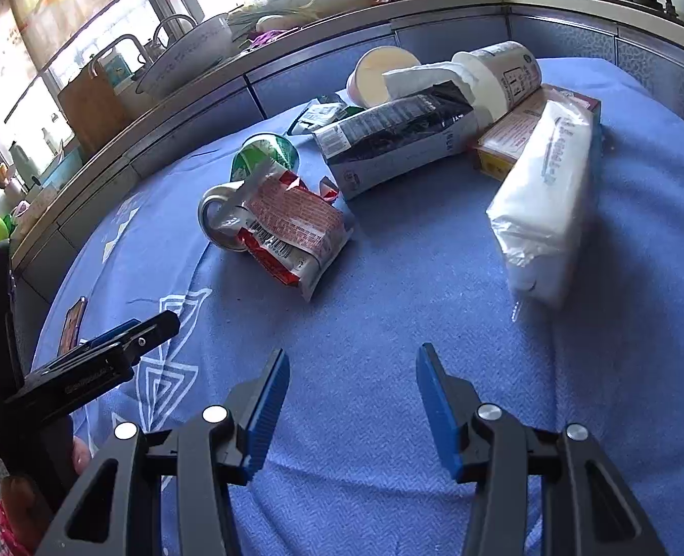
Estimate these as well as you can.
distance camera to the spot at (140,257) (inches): 13
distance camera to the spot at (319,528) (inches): 4
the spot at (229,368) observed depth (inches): 7
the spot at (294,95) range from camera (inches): 26
